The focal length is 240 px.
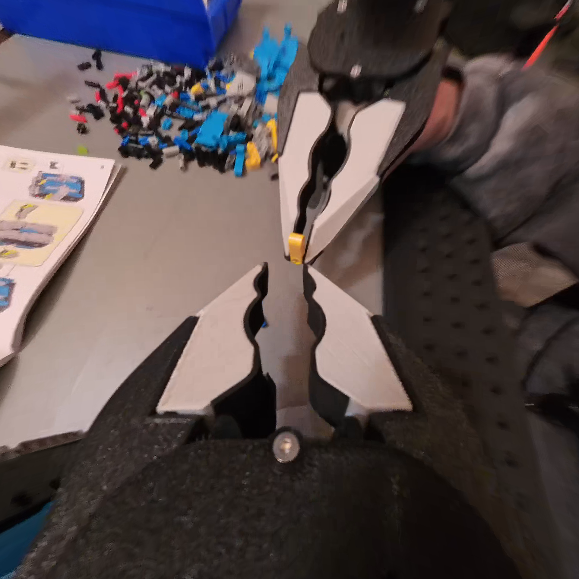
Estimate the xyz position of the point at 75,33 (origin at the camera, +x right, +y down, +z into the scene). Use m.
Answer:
(-0.273, -0.326, 0.309)

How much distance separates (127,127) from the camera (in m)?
0.265

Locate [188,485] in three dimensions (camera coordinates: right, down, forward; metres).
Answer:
(-0.019, 0.037, 0.046)

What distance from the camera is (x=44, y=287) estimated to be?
0.187m

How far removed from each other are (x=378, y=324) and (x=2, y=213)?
30.7cm

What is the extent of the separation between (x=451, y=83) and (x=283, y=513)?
273 millimetres

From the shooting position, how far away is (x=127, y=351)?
0.574ft

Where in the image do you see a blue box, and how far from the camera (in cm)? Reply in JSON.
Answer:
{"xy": [125, 25], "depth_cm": 29.3}

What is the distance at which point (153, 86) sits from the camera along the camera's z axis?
11.51 inches

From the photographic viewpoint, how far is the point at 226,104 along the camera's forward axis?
0.950 feet

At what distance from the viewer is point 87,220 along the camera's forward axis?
0.212m

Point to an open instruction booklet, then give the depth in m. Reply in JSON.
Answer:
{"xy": [47, 235], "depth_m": 0.199}

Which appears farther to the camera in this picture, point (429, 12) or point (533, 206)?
point (533, 206)

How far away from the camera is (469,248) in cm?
22.1

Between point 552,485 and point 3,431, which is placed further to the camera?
point 552,485

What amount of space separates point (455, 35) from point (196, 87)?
1139 mm

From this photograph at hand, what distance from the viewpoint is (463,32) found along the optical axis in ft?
2.809

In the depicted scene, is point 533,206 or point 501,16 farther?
point 501,16

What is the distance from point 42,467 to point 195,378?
93 mm
